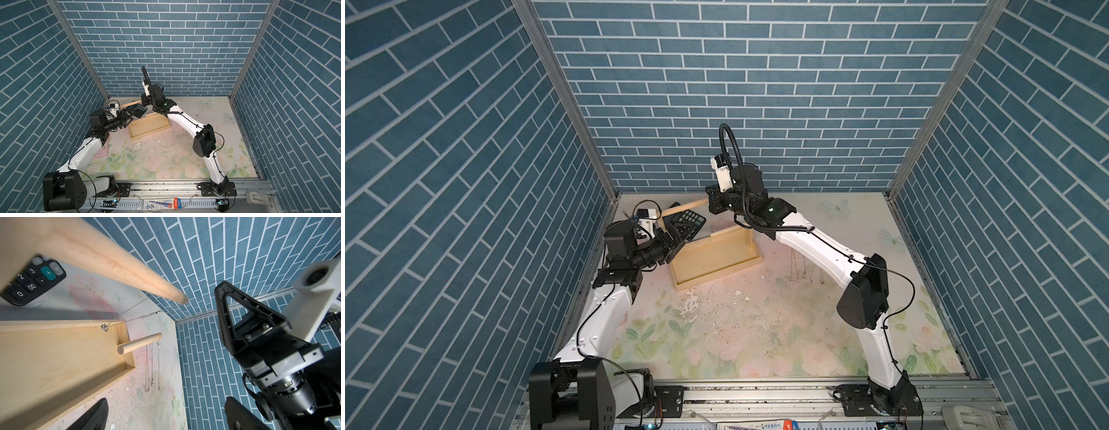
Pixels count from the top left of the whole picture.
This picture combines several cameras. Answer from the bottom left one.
Operator: How far is the small pendant at pixel (104, 327) from where the picture was taken? Give it in cm.
Robot: Estimated at 32.9 cm.
Operator: Left or right: which way must the jaws travel to line up with the small pendant at pixel (104, 327)?
Robot: Left for the small pendant at pixel (104, 327).
